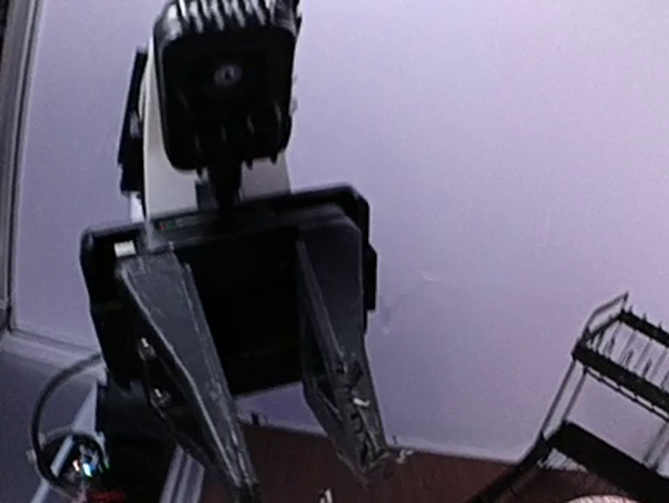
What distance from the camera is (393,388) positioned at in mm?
765

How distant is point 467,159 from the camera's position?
2.205 feet

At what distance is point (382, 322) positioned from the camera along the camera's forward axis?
737 mm

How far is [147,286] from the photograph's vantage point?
162mm

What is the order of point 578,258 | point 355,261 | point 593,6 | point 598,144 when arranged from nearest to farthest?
point 355,261
point 593,6
point 598,144
point 578,258

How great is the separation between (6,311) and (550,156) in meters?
0.72

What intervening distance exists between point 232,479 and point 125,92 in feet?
1.91

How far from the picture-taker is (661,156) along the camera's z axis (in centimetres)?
67.6

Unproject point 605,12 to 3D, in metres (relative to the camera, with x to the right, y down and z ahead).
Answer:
(0.324, -0.284, 0.611)

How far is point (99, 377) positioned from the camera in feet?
2.24

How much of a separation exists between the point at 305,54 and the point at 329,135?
0.10 meters

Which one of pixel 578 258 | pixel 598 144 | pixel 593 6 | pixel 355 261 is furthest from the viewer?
pixel 578 258

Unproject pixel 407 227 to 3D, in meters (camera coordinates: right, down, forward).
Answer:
(0.087, -0.029, 0.698)

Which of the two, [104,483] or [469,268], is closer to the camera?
[104,483]

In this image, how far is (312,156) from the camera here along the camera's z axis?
2.174ft

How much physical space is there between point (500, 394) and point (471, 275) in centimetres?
18.8

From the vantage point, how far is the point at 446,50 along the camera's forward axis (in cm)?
62.6

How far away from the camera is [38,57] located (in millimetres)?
596

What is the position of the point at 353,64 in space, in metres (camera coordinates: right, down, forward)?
(0.022, -0.206, 0.628)

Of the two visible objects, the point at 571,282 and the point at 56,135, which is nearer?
the point at 56,135

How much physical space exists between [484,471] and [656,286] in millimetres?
349

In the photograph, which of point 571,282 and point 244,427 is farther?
point 571,282

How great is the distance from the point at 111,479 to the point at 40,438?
0.10m
